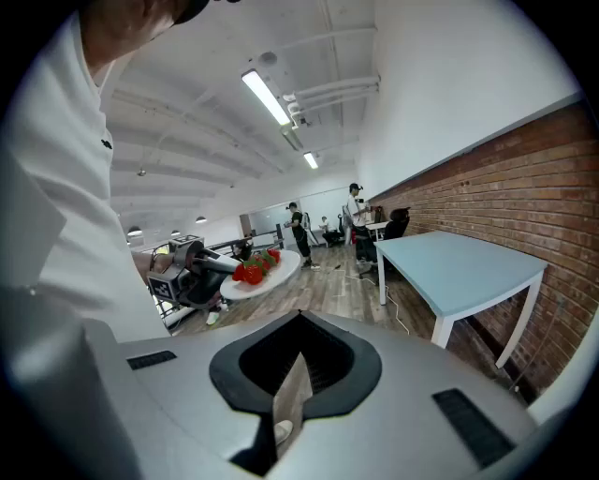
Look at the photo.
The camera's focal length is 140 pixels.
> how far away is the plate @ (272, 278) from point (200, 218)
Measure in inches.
272.4 inches
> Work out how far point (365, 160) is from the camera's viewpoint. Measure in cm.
321.2 centimeters
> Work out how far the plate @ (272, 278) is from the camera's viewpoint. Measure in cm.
22.7 centimeters
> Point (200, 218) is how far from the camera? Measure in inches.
215.6 inches
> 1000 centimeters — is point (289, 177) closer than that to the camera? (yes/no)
yes
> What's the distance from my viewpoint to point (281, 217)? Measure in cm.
549.3 centimeters
